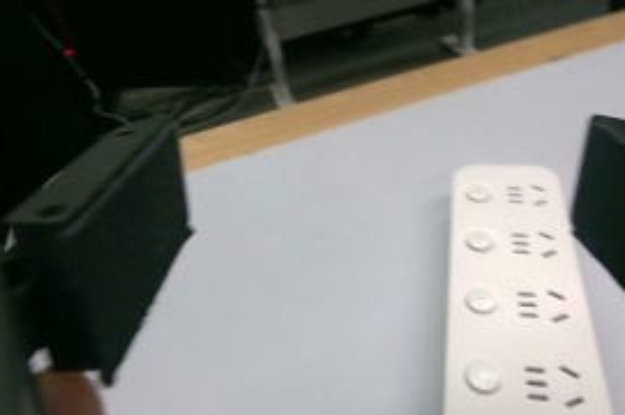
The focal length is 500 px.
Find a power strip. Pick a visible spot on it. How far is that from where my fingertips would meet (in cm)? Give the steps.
Where the fingertips would meet: at (390, 175), depth ≈ 11.2 cm
Power strip: at (524, 372), depth ≈ 22.5 cm
Forward = object depth - fingertip depth = 22.5 - 11.2 = 11.3 cm
Right of the fingertips ≈ 7.1 cm
Down from the fingertips ≈ 9.1 cm
Straight-line distance = √(forward² + right² + down²) = √(11.3² + 7.1² + 9.1²) = 16.2 cm
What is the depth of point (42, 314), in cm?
7.0
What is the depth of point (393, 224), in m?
0.358
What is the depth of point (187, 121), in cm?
200.2
